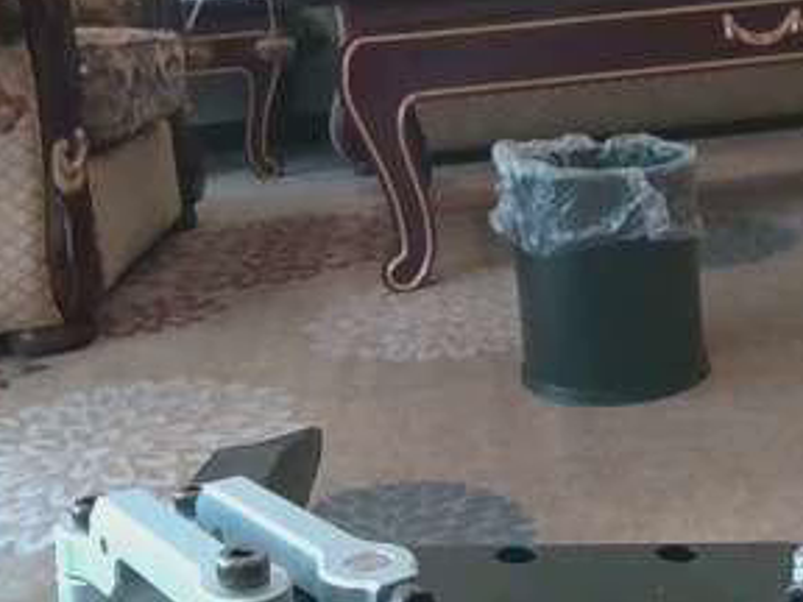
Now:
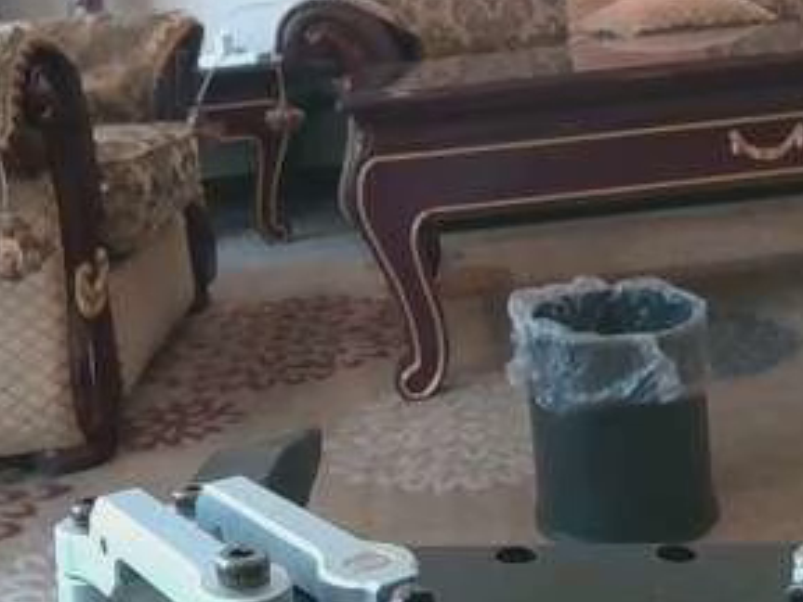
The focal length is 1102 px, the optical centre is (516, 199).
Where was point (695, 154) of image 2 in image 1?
[688, 40]
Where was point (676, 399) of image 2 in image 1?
[665, 238]
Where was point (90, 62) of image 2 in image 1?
out of view
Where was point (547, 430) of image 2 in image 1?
[531, 276]
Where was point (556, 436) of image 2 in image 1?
[540, 281]
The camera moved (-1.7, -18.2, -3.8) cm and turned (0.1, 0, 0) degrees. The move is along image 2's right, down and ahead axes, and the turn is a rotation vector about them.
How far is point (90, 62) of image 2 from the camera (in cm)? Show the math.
In image 1: out of view, so can't triangulate
Depth ≈ 227.2 cm
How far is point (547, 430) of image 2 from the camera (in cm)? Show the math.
In image 1: (531, 276)
Lens distortion: small
Without the rotation = (531, 276) rotated by (-0.1, 0, 0) degrees = (531, 278)
Parallax in y = 278 - 430 = -152 px
Pixels from centre = 278 - 199 = 79 px
Depth = (focal length · move down - pixels from centre · move ahead) / parallax = (1102 · (-18.2) - 79 · (-3.8)) / (-152) = (-20056.4 - (-300.2)) / (-152) = -19756.2 / (-152) = 130.0 cm
